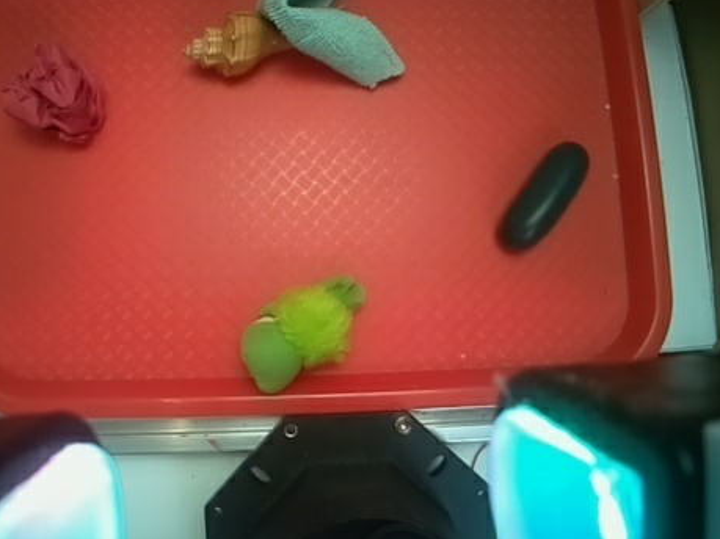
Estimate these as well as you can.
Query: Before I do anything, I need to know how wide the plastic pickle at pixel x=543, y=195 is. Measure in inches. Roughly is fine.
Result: 1 inch wide.
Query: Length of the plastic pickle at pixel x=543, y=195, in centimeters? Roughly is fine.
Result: Around 7 centimeters long.
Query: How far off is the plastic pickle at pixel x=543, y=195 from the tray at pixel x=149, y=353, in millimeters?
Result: Roughly 231 millimeters in a straight line.
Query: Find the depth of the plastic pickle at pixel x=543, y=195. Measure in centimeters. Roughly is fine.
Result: Maybe 28 centimeters.
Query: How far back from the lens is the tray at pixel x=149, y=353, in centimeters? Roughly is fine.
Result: Approximately 28 centimeters.
